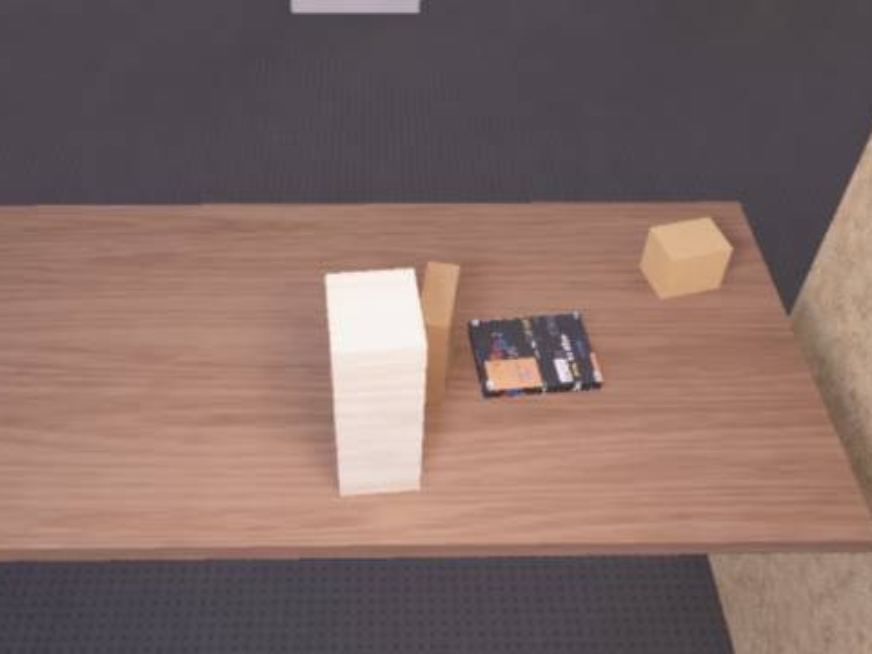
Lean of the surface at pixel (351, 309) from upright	90 deg
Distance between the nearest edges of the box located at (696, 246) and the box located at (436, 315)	29.6 centimeters
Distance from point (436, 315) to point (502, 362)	15.9 centimeters
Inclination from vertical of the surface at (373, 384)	0 deg
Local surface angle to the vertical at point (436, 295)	90 deg
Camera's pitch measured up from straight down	43 deg
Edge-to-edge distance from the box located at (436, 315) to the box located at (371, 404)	1.8 centimeters
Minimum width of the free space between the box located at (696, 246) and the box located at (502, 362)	12.5 centimeters
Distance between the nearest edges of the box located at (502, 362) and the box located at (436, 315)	2.3 centimeters
